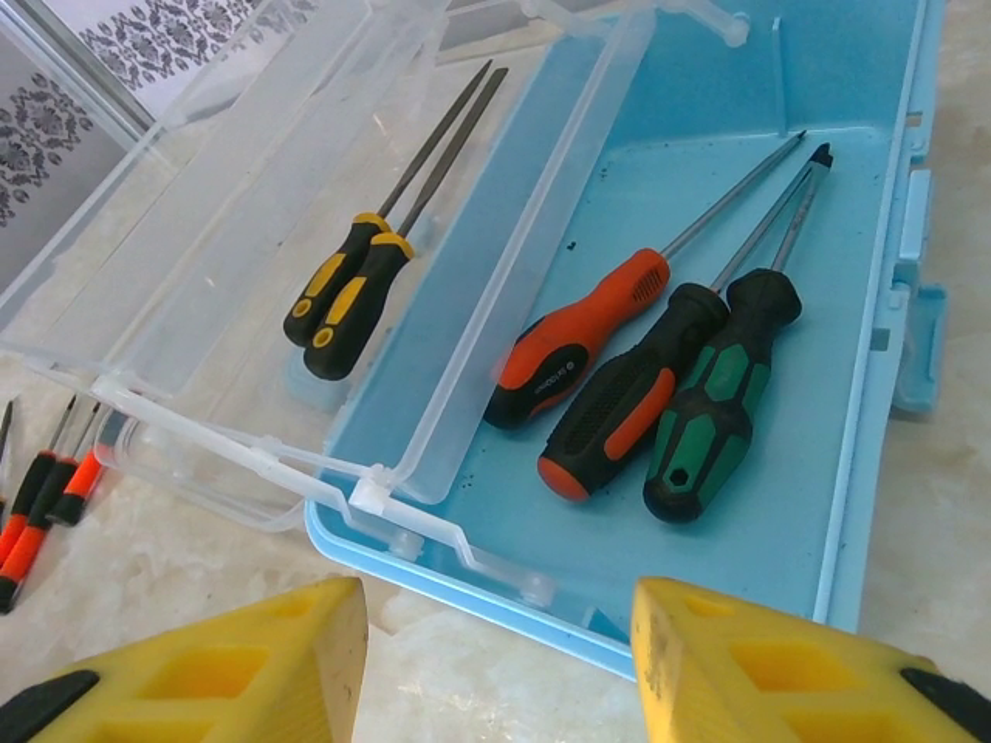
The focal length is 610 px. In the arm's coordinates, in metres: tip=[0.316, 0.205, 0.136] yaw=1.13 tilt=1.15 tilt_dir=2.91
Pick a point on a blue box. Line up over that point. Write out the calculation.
Blue box: at (511, 596)
Spot straight below the gripper: (603, 677)
Offset right in the picture ≈ -0.022 m
Offset up in the picture ≈ 0.022 m
Picture right, in the arm's axes = (cos(yaw), sin(yaw)) = (cos(1.13), sin(1.13)) = (0.427, 0.904)
Picture up, in the arm's axes = (-sin(yaw), cos(yaw)) = (-0.904, 0.427)
Move = offset right × picture right + offset up × picture up = -0.022 × (0.427, 0.904) + 0.022 × (-0.904, 0.427) = (-0.029, -0.010) m
Goal = tip + move = (0.316, 0.205) + (-0.029, -0.010) = (0.287, 0.195) m
Distance to move = √((-0.029)² + (-0.010)²) = 0.031 m
Lined up already (within 0.02 m)? 0.031 ≥ 0.02, so no
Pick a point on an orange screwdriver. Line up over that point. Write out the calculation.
Orange screwdriver: at (581, 338)
Spot straight below the gripper: (603, 677)
Offset right in the picture ≈ -0.006 m
Offset up in the picture ≈ 0.134 m
Picture right, in the arm's axes = (cos(yaw), sin(yaw)) = (cos(1.13), sin(1.13)) = (0.427, 0.904)
Picture up, in the arm's axes = (-sin(yaw), cos(yaw)) = (-0.904, 0.427)
Move = offset right × picture right + offset up × picture up = -0.006 × (0.427, 0.904) + 0.134 × (-0.904, 0.427) = (-0.124, 0.052) m
Goal = tip + move = (0.316, 0.205) + (-0.124, 0.052) = (0.192, 0.257) m
Distance to move = √((-0.124)² + 0.052²) = 0.134 m
Lined up already (within 0.02 m)? 0.134 ≥ 0.02, so no
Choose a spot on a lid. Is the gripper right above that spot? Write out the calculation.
Lid: at (202, 202)
Spot straight below the gripper: (603, 677)
Offset right in the picture ≈ -0.122 m
Offset up in the picture ≈ 0.167 m
Picture right, in the arm's axes = (cos(yaw), sin(yaw)) = (cos(1.13), sin(1.13)) = (0.427, 0.904)
Picture up, in the arm's axes = (-sin(yaw), cos(yaw)) = (-0.904, 0.427)
Move = offset right × picture right + offset up × picture up = -0.122 × (0.427, 0.904) + 0.167 × (-0.904, 0.427) = (-0.203, -0.039) m
Goal = tip + move = (0.316, 0.205) + (-0.203, -0.039) = (0.113, 0.166) m
Distance to move = √((-0.203)² + (-0.039)²) = 0.207 m
Lined up (within 0.02 m)? 0.207 ≥ 0.02, so no
